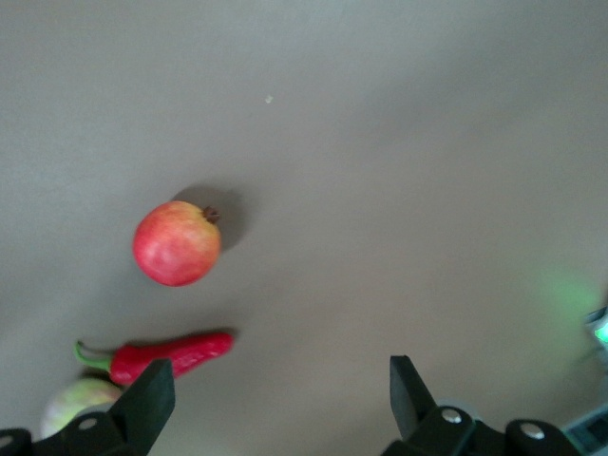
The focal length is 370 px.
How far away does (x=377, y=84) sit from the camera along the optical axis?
0.36 metres

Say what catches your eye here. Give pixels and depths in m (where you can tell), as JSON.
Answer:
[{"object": "red chili", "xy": [166, 355]}, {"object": "yellow-green fruit", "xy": [77, 403], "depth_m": 0.369}]

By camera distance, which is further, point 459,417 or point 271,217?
point 271,217

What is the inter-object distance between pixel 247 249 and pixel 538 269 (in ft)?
1.22

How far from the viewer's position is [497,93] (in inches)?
14.84

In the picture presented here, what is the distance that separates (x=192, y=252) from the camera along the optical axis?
0.33 m

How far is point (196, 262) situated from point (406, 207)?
23.1 cm

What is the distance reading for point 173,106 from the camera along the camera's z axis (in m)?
0.34

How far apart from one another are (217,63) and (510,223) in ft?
1.22

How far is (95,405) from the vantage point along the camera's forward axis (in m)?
0.37

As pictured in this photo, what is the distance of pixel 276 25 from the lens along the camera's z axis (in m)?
0.33

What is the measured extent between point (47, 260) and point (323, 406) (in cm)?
37.9

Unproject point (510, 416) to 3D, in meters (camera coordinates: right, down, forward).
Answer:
(0.320, 0.293, 0.569)

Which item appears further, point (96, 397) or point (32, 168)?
point (96, 397)

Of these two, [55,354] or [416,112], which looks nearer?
[416,112]

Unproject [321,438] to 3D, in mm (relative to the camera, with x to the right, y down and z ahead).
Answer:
(22, 300, 524)

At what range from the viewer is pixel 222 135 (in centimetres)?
35.4

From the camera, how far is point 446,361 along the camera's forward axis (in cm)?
50.5
